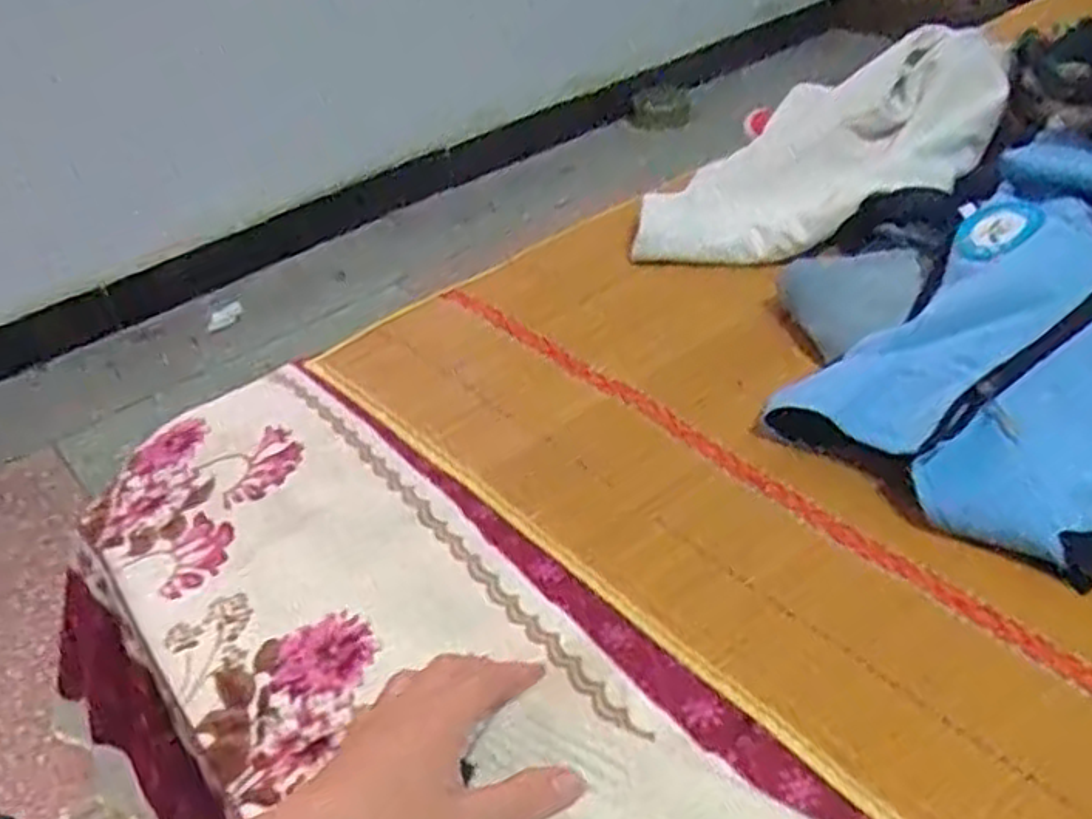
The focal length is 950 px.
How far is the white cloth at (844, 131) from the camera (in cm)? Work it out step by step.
Opposite edges: (631, 253), (1007, 75)
True size ≈ 38.4 cm
Size in the image = √((1007 − 631)² + (253 − 75)²) = 416 px
Depth = focal length × true size / size in the image = 950 × 38.4 / 416 = 87.7 cm
